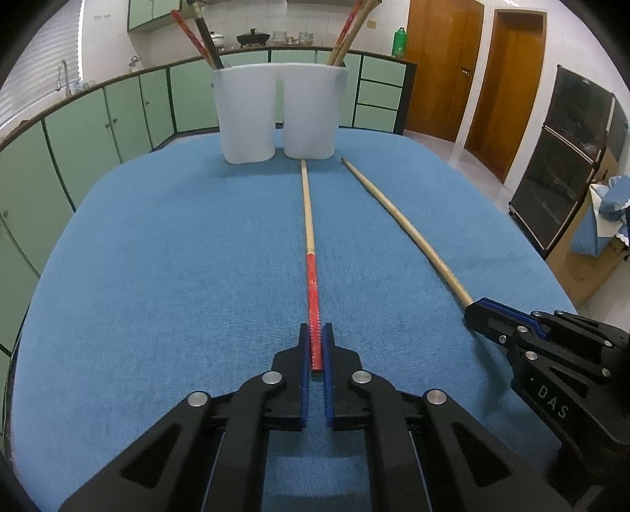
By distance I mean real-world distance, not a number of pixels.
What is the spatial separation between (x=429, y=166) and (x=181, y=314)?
356 mm

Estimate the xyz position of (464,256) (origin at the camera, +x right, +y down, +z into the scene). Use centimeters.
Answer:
(13.1, -0.9, 18.3)

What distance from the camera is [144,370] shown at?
0.103m

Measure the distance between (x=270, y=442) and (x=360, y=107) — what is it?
2.178 metres

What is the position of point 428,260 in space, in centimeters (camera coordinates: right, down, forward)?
(8.9, -0.5, 17.6)

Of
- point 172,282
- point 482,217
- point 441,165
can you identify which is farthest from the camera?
point 441,165

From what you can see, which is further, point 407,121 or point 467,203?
point 407,121

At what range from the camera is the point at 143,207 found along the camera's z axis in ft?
0.651

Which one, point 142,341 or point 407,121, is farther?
point 407,121

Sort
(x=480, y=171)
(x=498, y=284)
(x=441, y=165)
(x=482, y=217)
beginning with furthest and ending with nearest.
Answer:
(x=480, y=171) → (x=441, y=165) → (x=482, y=217) → (x=498, y=284)

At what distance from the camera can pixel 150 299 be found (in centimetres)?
13.4

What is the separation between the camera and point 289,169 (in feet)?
0.827

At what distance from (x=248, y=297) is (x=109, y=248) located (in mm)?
151

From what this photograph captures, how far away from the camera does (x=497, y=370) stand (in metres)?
0.115

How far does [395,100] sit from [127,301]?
220.9 cm

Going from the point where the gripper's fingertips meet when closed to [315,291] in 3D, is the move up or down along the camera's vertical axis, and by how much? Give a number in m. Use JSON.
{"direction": "up", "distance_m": 0.021}

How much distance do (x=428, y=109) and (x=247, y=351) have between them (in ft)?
9.604

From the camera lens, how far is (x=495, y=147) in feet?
5.936

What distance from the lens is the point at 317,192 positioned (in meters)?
0.224

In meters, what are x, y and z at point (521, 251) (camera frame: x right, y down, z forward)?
(0.236, -0.019, 0.201)

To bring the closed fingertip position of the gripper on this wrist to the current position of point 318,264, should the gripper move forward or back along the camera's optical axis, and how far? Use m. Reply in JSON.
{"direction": "forward", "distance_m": 0.034}

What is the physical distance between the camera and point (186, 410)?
58 mm

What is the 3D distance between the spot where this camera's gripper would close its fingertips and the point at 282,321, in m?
0.019

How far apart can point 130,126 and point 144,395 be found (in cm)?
188.8

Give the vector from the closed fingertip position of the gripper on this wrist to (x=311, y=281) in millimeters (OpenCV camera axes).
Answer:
(-2, -26, 17)

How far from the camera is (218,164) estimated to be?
0.258m
